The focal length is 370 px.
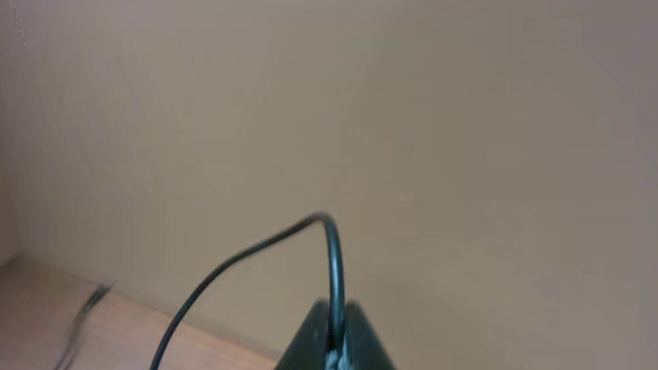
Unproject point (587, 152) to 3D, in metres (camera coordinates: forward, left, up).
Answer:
(0.317, -0.228, 0.029)

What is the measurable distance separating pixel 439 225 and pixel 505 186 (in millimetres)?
78

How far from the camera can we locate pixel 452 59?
310mm

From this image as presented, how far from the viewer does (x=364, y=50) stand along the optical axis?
1.068 ft

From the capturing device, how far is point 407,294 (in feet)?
1.452

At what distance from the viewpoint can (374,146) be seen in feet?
1.199

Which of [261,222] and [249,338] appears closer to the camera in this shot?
[261,222]

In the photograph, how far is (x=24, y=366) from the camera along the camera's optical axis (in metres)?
0.462

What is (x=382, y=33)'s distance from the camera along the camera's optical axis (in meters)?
0.315

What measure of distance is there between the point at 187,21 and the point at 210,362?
0.440 metres

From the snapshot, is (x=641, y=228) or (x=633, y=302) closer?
(x=641, y=228)

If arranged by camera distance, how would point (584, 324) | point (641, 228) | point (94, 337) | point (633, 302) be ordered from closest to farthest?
1. point (641, 228)
2. point (633, 302)
3. point (584, 324)
4. point (94, 337)

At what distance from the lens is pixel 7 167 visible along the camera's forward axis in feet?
1.617

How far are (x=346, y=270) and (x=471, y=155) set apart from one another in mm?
200

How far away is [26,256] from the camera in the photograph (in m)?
0.577

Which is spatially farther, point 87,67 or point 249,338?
point 249,338

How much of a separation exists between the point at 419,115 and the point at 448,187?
0.080 metres

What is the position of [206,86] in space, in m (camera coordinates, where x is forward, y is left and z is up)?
(0.378, 0.124, 0.100)

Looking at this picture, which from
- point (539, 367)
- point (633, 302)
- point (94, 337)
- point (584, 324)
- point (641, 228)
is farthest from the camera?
point (94, 337)

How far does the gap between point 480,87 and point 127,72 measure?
13.81 inches

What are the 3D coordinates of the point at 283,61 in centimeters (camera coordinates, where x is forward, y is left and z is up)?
(34.8, 4.2, 11.6)

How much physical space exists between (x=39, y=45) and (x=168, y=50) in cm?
15.1

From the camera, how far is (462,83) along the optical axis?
0.317 m
